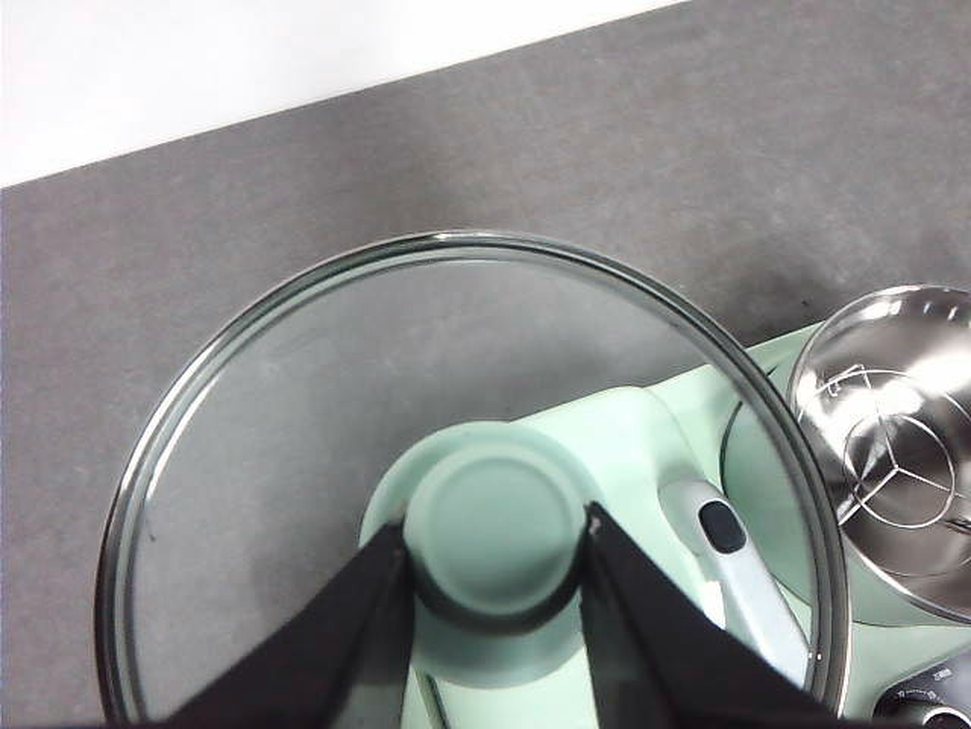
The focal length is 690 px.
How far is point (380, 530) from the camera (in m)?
0.11
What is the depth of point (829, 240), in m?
0.51
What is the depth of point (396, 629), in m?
0.10
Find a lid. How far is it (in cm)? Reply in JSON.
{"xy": [339, 388], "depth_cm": 46.1}
